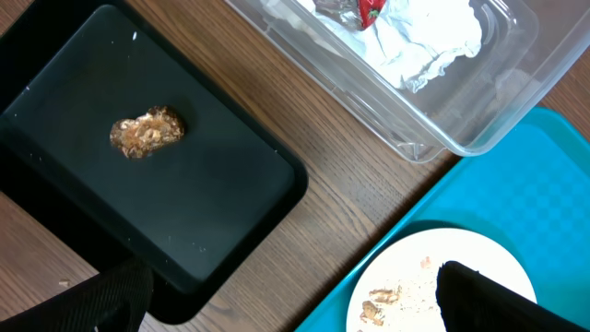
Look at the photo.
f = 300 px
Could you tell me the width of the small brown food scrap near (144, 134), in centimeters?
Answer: about 3.1cm
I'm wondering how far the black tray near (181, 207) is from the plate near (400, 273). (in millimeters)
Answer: about 227mm
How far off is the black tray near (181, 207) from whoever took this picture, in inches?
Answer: about 11.6in
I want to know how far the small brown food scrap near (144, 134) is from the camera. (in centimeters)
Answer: about 26.6cm
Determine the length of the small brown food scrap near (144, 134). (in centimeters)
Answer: about 6.3cm
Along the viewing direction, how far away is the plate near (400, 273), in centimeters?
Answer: about 29.7cm
